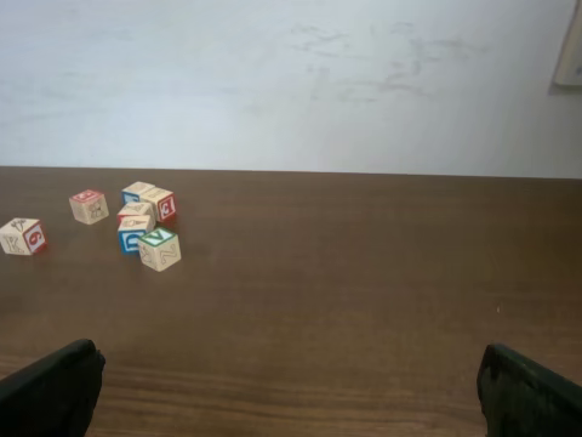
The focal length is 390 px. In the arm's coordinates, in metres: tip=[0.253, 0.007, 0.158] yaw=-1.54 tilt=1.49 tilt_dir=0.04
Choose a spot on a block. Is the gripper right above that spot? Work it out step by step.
Block: pixel (20, 236)
Where the gripper would land: below the picture
Error right in the picture: about -0.289 m
Error up in the picture: about 0.283 m
Picture right, in the arm's axes = (cos(yaw), sin(yaw)) = (cos(-1.54), sin(-1.54)) = (0.031, -1.000)
Picture up, in the arm's axes = (-sin(yaw), cos(yaw)) = (1.000, 0.031)
Move = error right * picture right + error up * picture up = -0.289 * (0.031, -1.000) + 0.283 * (1.000, 0.031) = (0.274, 0.298) m
Goal = tip + move = (0.253, 0.007) + (0.274, 0.298) = (0.527, 0.305) m
Distance to move = sqrt(0.274^2 + 0.298^2) = 0.405 m
Lined up (within 0.02 m)? 0.405 >= 0.02, so no
